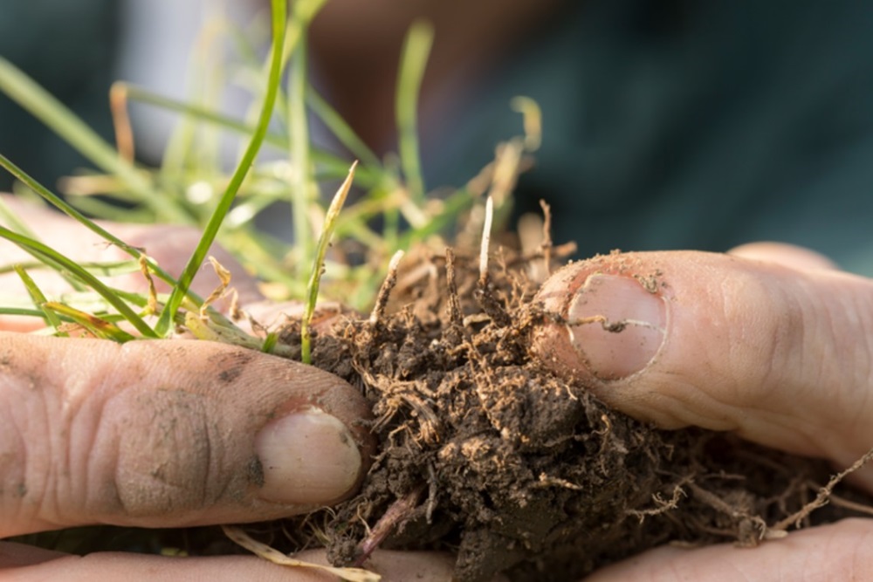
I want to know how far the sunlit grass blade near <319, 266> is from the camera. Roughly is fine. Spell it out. five inches
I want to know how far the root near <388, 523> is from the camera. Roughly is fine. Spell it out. five inches
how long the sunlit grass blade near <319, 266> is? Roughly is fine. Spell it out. one inch
